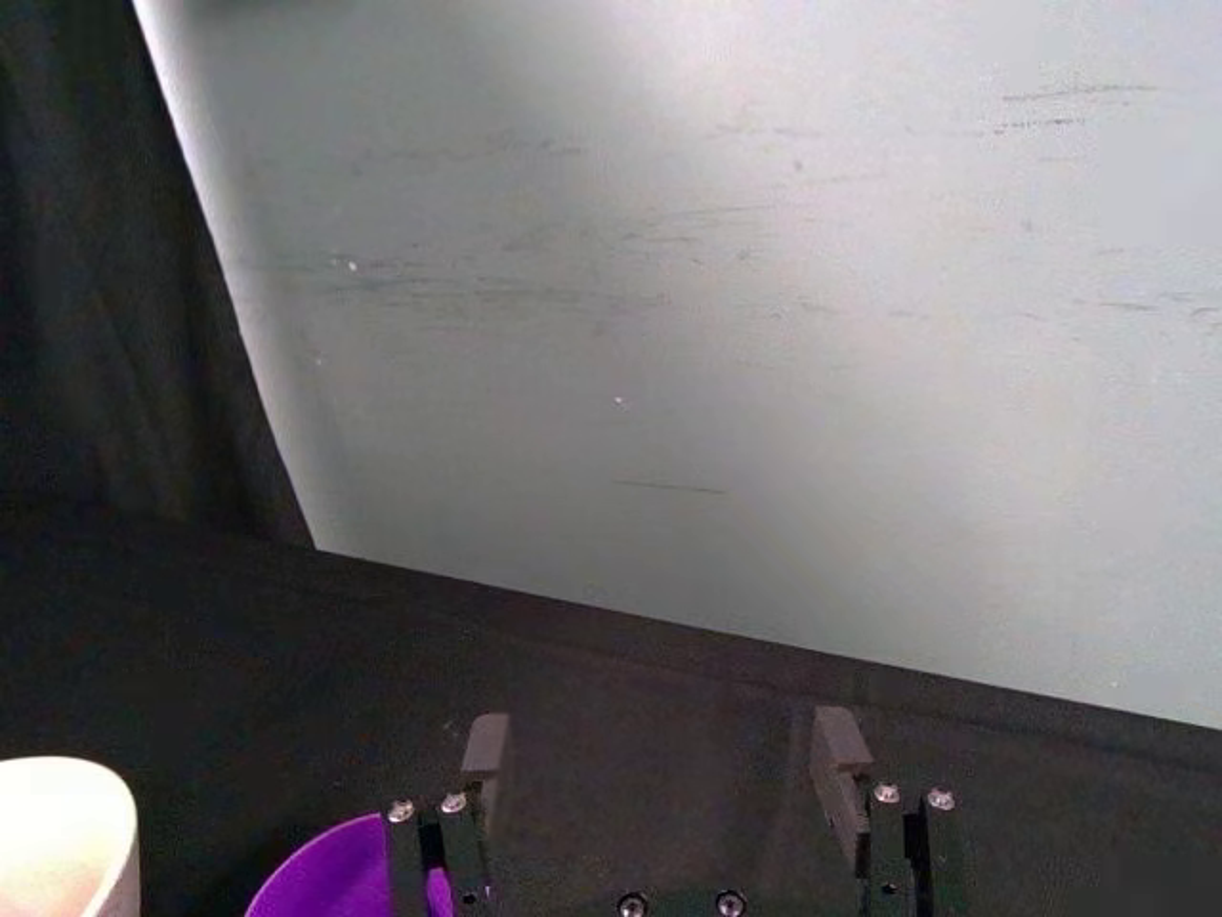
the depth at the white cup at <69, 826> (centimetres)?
It's roughly 26.0 centimetres from the lens.
